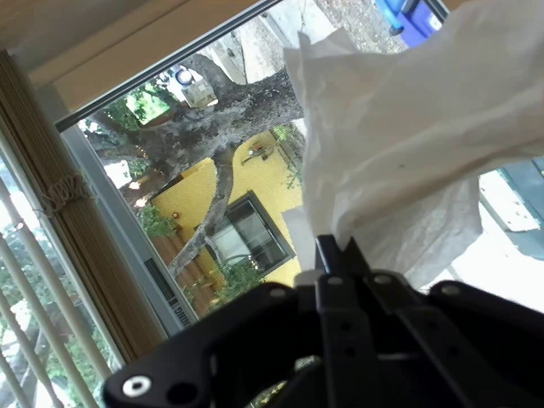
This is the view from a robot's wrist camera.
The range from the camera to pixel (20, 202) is 323 millimeters.
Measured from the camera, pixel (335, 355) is 86 millimeters away.
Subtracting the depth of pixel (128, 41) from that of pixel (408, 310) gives -261 millimeters.
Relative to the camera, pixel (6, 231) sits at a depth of 324 millimeters.
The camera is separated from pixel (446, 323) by 97 millimeters.
